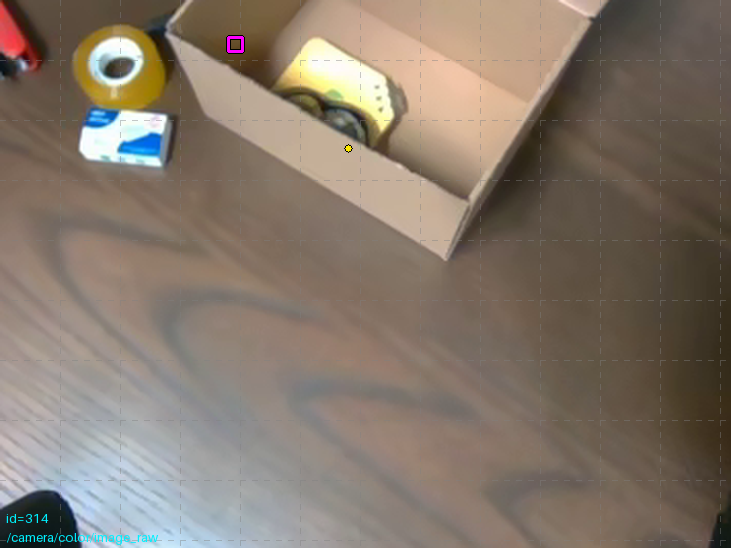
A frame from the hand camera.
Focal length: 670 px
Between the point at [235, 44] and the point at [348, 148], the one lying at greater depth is the point at [235, 44].
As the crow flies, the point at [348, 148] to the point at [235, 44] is 0.131 m.
